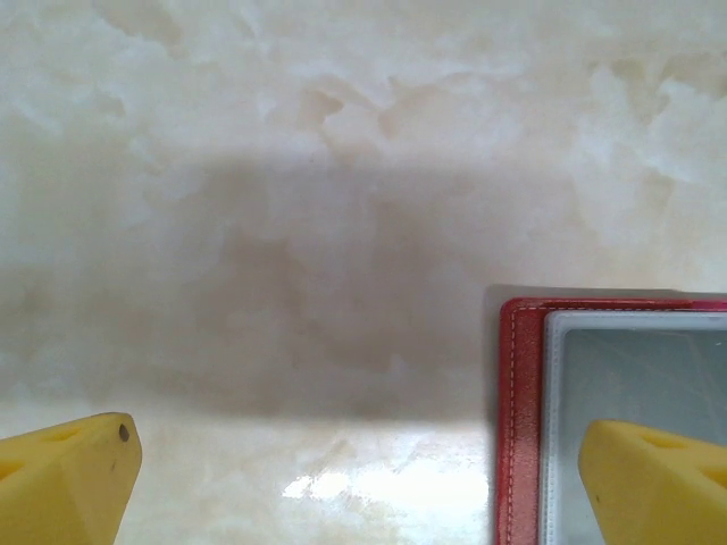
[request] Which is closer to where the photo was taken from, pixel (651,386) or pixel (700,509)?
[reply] Pixel (700,509).
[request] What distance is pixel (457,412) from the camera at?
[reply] 14.0 cm.
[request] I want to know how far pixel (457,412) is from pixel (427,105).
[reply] 9.7 cm.
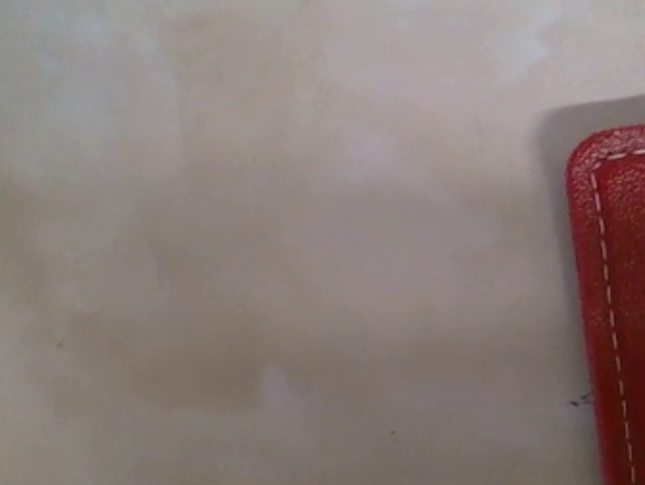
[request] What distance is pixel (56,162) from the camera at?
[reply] 10.6 cm.
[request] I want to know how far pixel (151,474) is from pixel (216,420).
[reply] 1.3 cm.
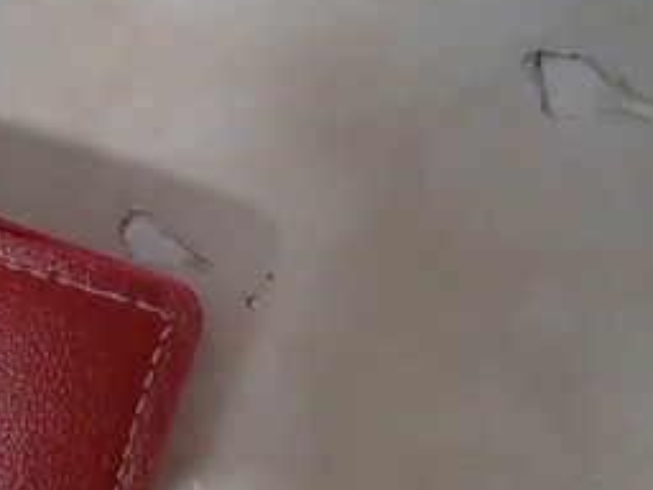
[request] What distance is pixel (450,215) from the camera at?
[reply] 12.1 cm.
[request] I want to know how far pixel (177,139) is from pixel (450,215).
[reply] 3.4 cm.
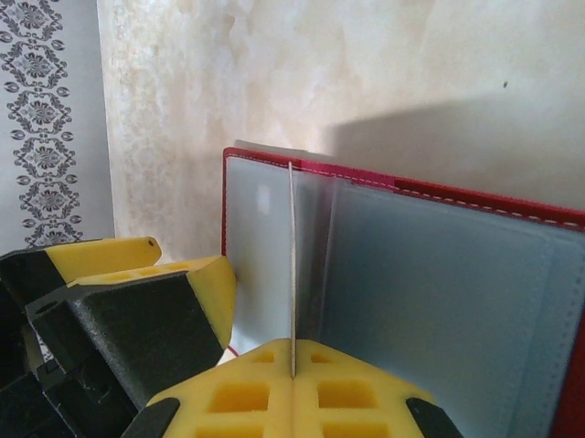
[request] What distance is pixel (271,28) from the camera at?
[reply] 14.1 cm.
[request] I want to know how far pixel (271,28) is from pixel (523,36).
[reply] 9.7 cm.
